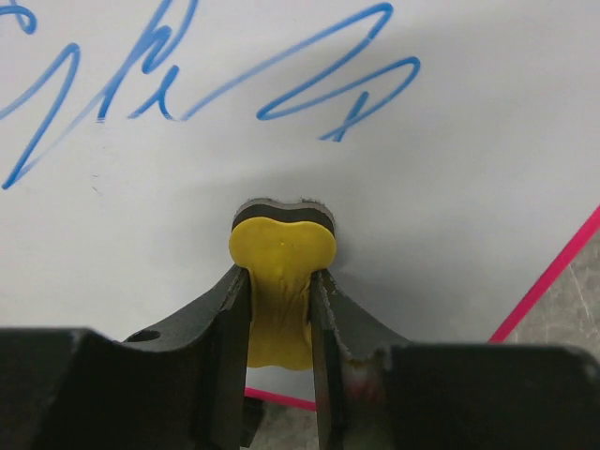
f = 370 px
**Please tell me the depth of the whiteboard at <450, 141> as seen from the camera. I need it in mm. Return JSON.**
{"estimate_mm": 127}

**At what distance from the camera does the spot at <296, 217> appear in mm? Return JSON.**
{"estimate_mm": 126}

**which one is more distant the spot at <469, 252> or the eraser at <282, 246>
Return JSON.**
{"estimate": "spot at <469, 252>"}

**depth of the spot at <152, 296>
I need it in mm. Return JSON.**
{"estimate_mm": 158}

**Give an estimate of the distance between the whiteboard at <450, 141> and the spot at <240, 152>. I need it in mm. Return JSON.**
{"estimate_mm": 73}

